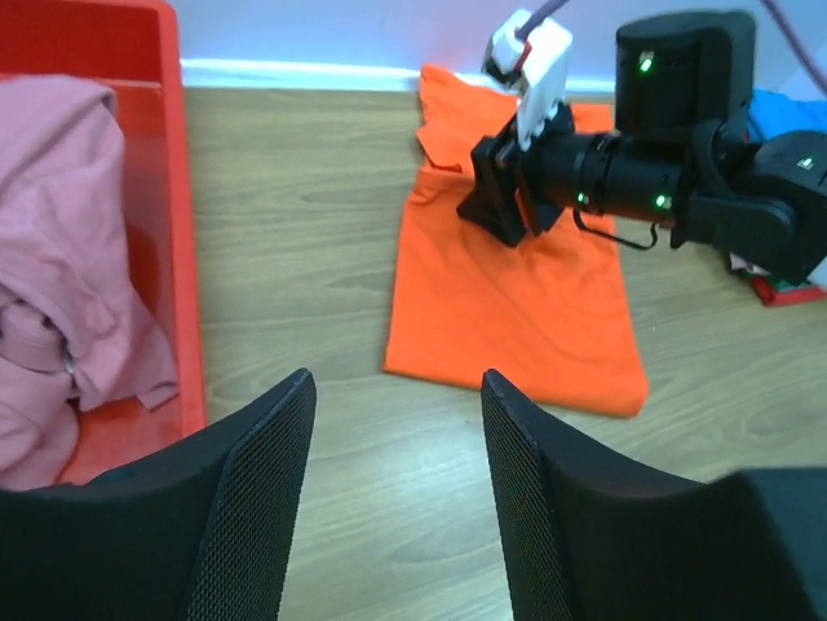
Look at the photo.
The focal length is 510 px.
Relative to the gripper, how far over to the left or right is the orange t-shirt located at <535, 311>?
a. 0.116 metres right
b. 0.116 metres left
a
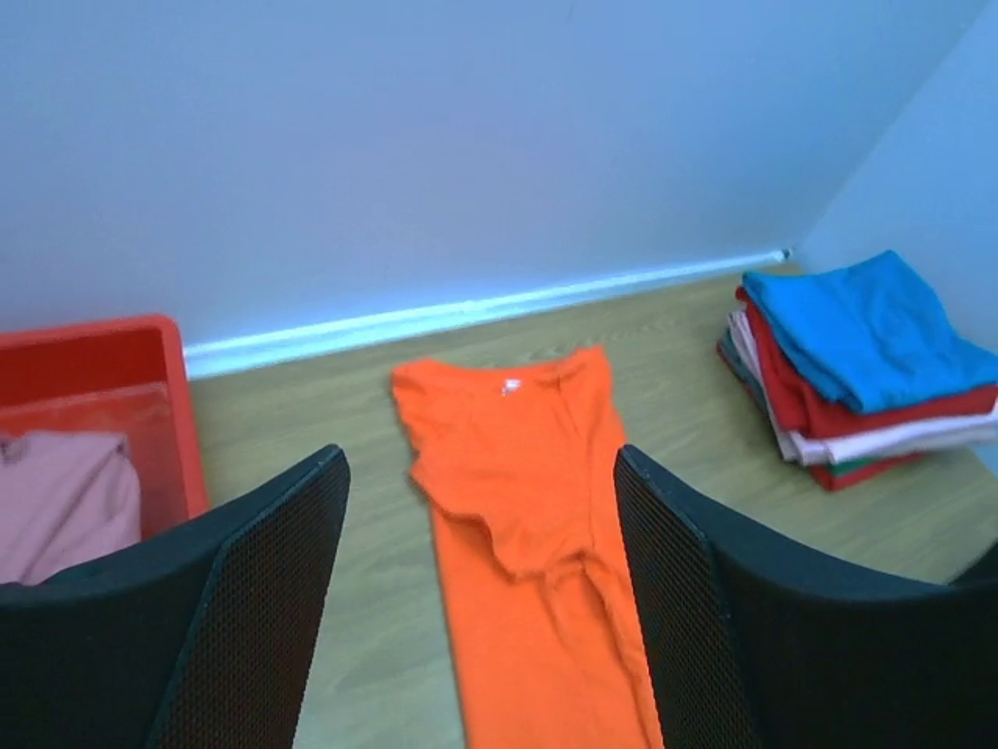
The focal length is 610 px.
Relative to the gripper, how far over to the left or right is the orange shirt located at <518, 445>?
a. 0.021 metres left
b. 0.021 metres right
b
